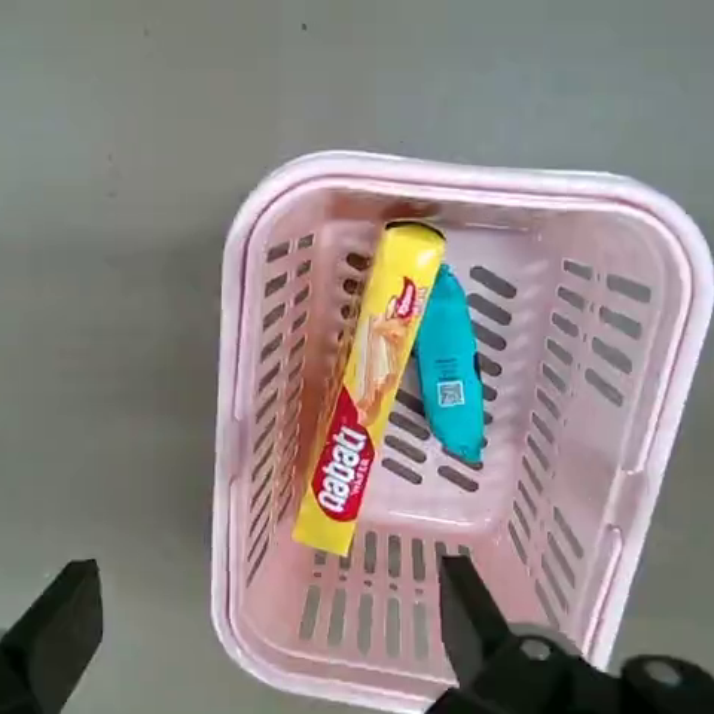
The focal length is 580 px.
Q: Which side of the gripper, from the camera's view, would a correct description put the small teal packet at (x=451, y=390) on, right or left?
[A] left
[B] right
A: B
Q: Starting a slow downward pan at the top of the picture, which would a viewer see before the other: the small teal packet at (x=451, y=390) or the long yellow packet at (x=409, y=253)?
[A] the long yellow packet
[B] the small teal packet
A: A
Q: Scanning sideways across the image, starting from which edge, right or left, would the pink basket at (x=588, y=274) turn up sooner?
[A] right
[B] left
A: A
Q: If the image were displayed upside down on a monitor, which of the long yellow packet at (x=409, y=253) or the small teal packet at (x=451, y=390) would a viewer see further down the screen?
[A] the long yellow packet
[B] the small teal packet
A: A
